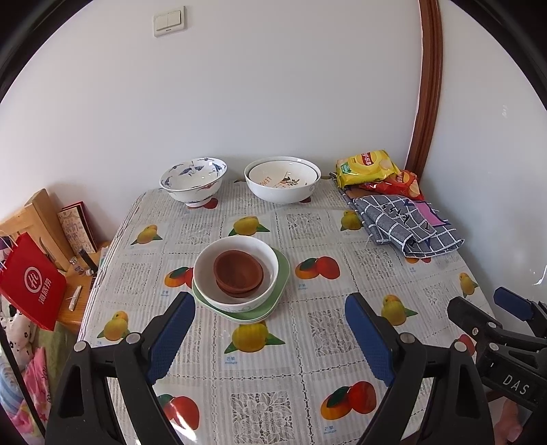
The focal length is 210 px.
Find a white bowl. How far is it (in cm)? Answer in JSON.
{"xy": [204, 277], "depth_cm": 29.2}
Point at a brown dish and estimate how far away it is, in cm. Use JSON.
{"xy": [238, 272], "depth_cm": 30.7}
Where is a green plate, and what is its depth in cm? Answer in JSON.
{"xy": [257, 314], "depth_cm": 27.5}
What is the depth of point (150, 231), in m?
0.457
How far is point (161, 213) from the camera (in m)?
0.512
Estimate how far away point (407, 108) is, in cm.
51.4
